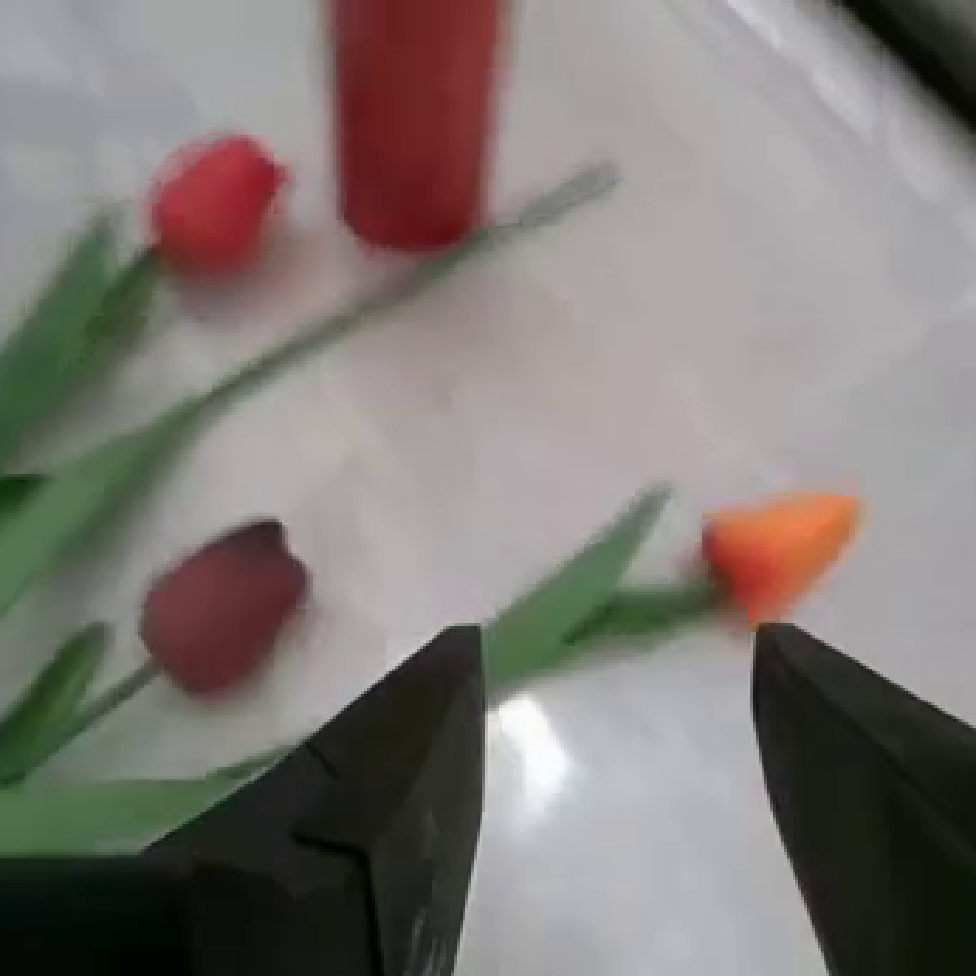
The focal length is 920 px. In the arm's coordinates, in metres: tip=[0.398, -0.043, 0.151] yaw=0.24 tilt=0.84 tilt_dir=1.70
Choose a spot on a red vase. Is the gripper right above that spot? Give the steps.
Red vase: pixel (413, 43)
Spot straight below the gripper: (502, 841)
Offset right in the image ≈ -0.038 m
Offset up in the image ≈ 0.185 m
Image right, in the arm's axes = (cos(yaw), sin(yaw)) = (cos(0.24), sin(0.24)) = (0.971, 0.238)
Image up, in the arm's axes = (-sin(yaw), cos(yaw)) = (-0.238, 0.971)
Move = offset right × image right + offset up × image up = -0.038 × (0.971, 0.238) + 0.185 × (-0.238, 0.971) = (-0.081, 0.171) m
Goal = tip + move = (0.398, -0.043) + (-0.081, 0.171) = (0.317, 0.128) m
Length of the move = √((-0.081)² + 0.171²) = 0.189 m
Lined up (within 0.02 m)? 0.189 ≥ 0.02, so no
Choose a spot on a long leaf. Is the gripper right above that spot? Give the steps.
Long leaf: pixel (9, 396)
Spot straight below the gripper: (502, 841)
Offset right in the image ≈ -0.149 m
Offset up in the image ≈ 0.116 m
Image right, in the arm's axes = (cos(yaw), sin(yaw)) = (cos(0.24), sin(0.24)) = (0.971, 0.238)
Image up, in the arm's axes = (-sin(yaw), cos(yaw)) = (-0.238, 0.971)
Move = offset right × image right + offset up × image up = -0.149 × (0.971, 0.238) + 0.116 × (-0.238, 0.971) = (-0.172, 0.077) m
Goal = tip + move = (0.398, -0.043) + (-0.172, 0.077) = (0.226, 0.034) m
Length of the move = √((-0.172)² + 0.077²) = 0.188 m
Lined up (within 0.02 m)? 0.188 ≥ 0.02, so no
